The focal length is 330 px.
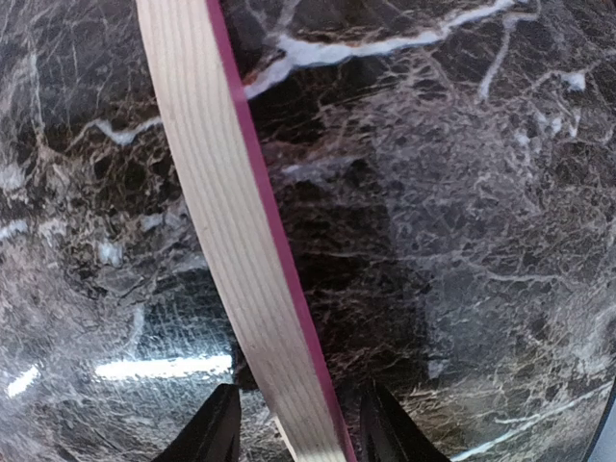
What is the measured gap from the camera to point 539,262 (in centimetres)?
8.6

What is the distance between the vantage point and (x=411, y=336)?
94mm

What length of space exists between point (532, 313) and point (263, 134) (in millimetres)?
103

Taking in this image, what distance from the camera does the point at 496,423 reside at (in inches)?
4.03

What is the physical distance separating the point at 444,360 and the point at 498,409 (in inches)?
1.65

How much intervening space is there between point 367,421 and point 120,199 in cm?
9.8

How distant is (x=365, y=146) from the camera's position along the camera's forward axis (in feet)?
0.268

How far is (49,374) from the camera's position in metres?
0.107

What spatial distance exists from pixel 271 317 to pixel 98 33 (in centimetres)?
9.9

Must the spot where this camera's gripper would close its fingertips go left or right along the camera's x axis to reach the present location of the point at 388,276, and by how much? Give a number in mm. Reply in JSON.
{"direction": "right", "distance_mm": 24}

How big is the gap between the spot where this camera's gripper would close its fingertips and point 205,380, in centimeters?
3.3

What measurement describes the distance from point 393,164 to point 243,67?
4.6cm

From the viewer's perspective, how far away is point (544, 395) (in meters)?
0.099

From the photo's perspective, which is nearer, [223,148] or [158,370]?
[223,148]

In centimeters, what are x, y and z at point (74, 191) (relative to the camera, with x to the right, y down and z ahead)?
(-7.1, -1.3, 8.7)

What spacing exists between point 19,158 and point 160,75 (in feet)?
0.214

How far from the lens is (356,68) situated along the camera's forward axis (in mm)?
77

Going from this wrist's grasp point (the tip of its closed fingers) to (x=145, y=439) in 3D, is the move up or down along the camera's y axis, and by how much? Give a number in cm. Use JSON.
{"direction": "down", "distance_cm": 3.6}

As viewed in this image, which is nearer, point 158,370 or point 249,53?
point 249,53

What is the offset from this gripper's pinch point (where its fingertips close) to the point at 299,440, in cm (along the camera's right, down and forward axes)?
(0.0, 1.7, 0.1)

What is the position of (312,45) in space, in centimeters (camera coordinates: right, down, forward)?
(0.3, -4.8, 7.6)

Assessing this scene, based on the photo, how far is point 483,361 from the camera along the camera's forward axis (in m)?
0.095

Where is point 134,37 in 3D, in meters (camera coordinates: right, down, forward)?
(-0.048, -0.056, 0.076)

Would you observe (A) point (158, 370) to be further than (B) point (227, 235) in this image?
Yes

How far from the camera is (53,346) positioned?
102 mm
